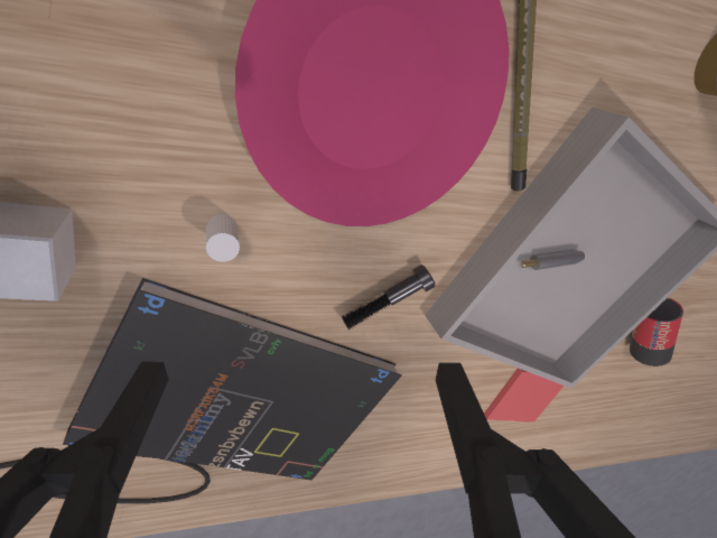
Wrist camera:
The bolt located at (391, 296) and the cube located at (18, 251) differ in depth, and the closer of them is the cube.
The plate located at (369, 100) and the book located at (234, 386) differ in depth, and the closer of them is the plate.
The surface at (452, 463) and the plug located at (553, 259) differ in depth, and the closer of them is the plug located at (553, 259).
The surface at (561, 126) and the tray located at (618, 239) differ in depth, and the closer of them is the surface at (561, 126).
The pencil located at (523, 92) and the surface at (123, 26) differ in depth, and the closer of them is the surface at (123, 26).
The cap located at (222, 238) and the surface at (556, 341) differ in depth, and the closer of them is the cap located at (222, 238).
